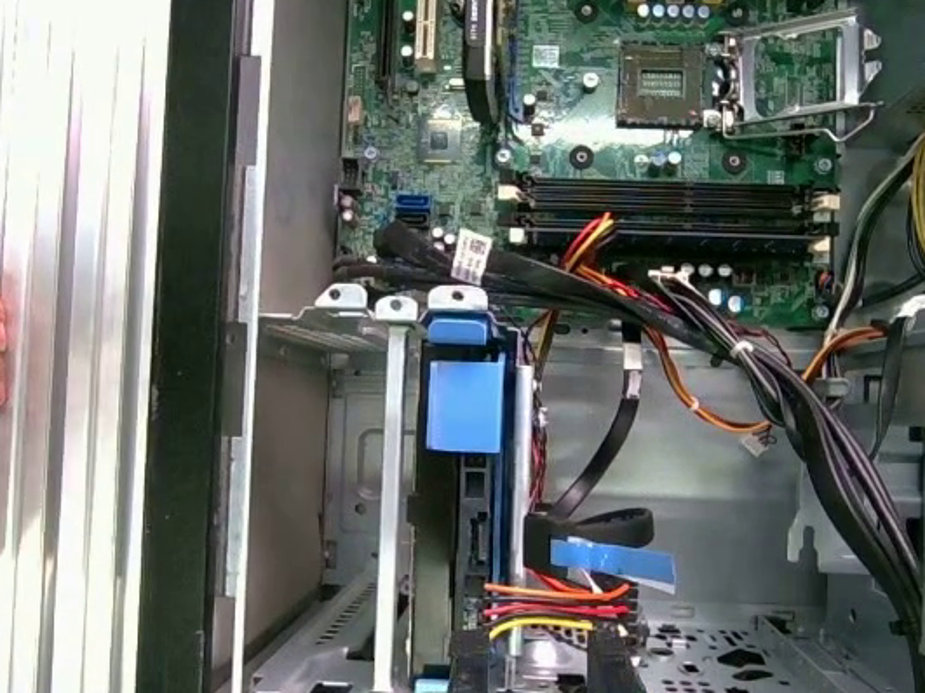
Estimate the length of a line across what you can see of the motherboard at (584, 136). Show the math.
Physical size ≈ 24.2 cm
Edge pixels: (344, 129), (835, 145)
Apparent size = √((835 - 344)² + (145 - 129)²) = 491 px
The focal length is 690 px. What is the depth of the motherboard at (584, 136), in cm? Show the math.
Depth = focal length × physical size / apparent size = 690 × 24.2 / 491 = 34.0 cm
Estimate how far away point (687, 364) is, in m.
0.351
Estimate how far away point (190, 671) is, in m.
0.185
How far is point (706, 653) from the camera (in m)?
0.307
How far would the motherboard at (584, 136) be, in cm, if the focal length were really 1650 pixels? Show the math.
Depth = focal length × physical size / apparent size = 1650 × 24.2 / 491 = 81.3 cm
